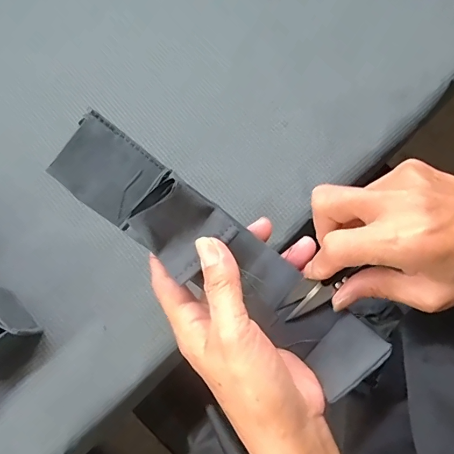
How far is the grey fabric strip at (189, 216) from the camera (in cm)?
23.4
